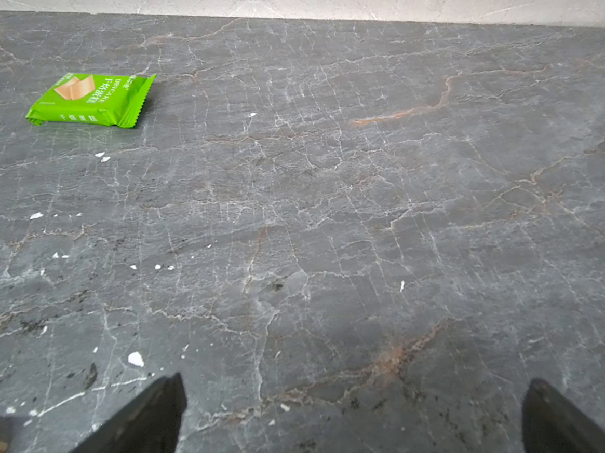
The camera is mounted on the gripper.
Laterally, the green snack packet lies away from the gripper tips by 0.19 metres to the left.
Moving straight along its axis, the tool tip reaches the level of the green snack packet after 0.21 metres.
